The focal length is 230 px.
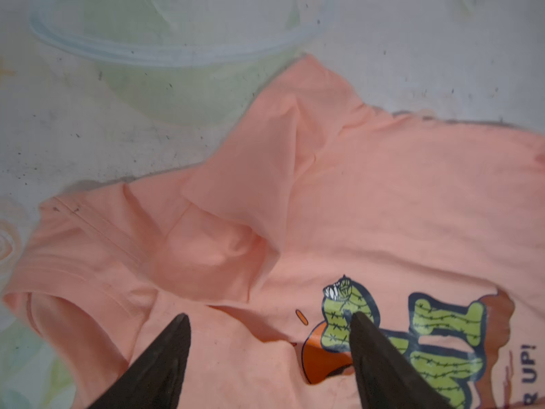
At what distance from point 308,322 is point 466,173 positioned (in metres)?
0.20

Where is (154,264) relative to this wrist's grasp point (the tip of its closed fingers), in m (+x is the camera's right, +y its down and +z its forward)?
(-0.089, -0.005, 0.082)

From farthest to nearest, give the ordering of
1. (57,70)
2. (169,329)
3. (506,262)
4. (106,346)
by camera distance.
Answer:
(506,262)
(57,70)
(106,346)
(169,329)

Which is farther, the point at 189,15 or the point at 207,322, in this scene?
the point at 189,15

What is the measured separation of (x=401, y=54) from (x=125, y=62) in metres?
0.26

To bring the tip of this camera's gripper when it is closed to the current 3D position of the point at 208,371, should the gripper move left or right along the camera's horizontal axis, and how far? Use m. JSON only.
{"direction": "left", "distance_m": 0.049}

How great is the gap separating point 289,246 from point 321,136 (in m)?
0.10

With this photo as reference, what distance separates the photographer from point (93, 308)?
169mm

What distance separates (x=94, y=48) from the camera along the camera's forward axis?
197 mm

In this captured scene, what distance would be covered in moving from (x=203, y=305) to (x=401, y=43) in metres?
0.30

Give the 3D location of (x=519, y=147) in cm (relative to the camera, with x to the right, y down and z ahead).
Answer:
(25.1, -5.4, 23.2)

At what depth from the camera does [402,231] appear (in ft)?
0.69

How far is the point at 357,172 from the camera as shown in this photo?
0.21 meters

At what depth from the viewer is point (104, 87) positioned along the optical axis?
195 millimetres

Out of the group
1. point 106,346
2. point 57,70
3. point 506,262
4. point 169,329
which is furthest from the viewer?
point 506,262

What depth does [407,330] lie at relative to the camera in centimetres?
20.3

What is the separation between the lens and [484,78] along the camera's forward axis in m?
0.24

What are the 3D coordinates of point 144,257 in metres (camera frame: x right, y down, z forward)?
(-0.096, 0.037, 0.173)

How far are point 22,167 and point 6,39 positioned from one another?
10.7 cm

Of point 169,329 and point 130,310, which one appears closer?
point 169,329

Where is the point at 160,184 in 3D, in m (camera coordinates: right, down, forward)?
(-0.093, -0.015, 0.190)

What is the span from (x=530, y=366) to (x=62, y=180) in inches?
17.01

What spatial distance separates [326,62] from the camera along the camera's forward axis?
219mm

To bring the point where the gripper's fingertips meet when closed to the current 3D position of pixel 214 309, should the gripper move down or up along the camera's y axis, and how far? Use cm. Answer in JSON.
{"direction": "down", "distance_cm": 3.1}

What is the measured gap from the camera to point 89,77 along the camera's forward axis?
194 mm

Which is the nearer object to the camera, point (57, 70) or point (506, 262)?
point (57, 70)

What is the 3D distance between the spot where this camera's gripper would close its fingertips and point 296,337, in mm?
114
